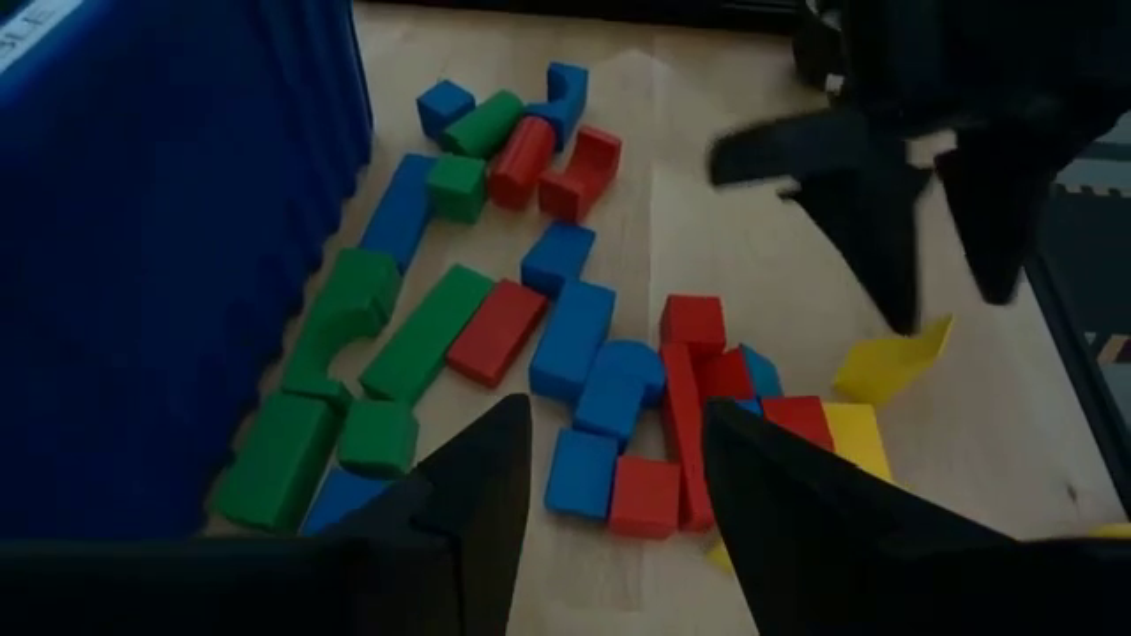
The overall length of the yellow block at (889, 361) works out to 2.5 inches.
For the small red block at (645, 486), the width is 1.1 inches.
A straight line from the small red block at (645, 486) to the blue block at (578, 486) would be 1.2 inches long.
